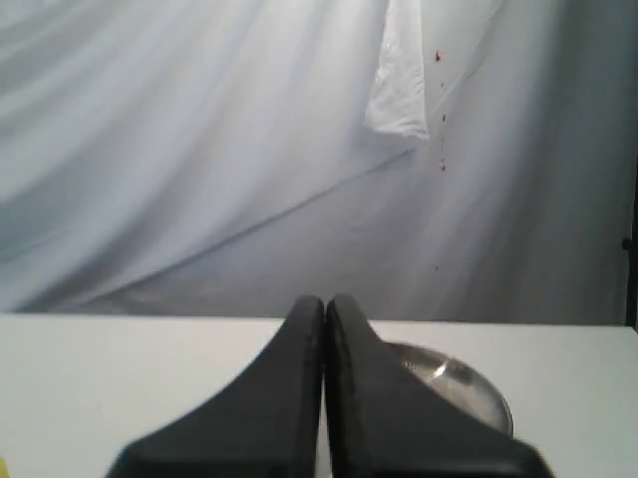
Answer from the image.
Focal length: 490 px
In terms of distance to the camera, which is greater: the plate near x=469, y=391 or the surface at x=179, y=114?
surface at x=179, y=114

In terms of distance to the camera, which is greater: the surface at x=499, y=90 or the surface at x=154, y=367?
surface at x=499, y=90

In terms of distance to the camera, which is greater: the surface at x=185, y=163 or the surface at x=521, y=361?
surface at x=185, y=163

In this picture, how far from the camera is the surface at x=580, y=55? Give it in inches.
44.7

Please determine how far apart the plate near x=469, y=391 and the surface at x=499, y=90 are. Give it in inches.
33.2

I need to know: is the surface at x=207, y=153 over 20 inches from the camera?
Yes.

